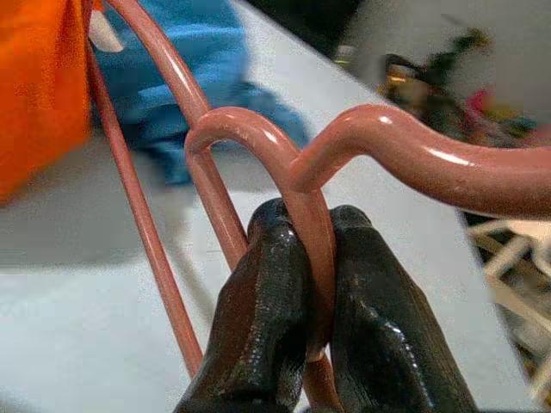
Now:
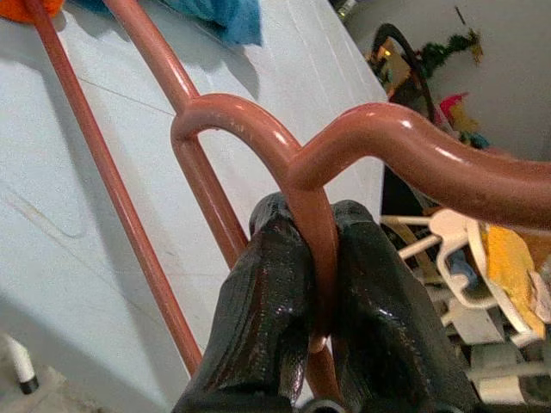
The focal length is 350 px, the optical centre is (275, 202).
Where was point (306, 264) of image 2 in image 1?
on the gripper
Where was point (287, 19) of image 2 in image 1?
[310, 103]
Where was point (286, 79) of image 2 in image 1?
hidden
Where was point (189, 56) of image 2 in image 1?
[255, 184]
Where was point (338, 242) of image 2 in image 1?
on the gripper
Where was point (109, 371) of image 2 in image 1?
out of view
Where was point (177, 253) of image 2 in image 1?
hidden
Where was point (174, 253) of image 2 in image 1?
hidden
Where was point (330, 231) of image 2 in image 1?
on the gripper
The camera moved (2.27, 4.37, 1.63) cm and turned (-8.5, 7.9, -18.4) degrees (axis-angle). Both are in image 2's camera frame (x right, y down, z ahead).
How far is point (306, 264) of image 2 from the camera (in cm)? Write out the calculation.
Match in image 1: it moves with the camera, so can't triangulate
Depth ≈ 6.9 cm
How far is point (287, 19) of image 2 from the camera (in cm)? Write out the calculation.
Match in image 1: (310, 103)
Lens distortion: small
Corrected for the turn = (310, 103) rotated by (8.5, -7.9, 18.4) degrees = (302, 56)
Shift in y = 56 - 19 = 37 px
Pixels from centre = 56 - 202 = -146 px
Depth = (focal length * move down - pixels from centre * move ahead) / shift = (350 * 4.37 - (-146) * 1.63) / 37 = (1529.5 - (-237.98)) / 37 = 1767.48 / 37 = 47.8 cm
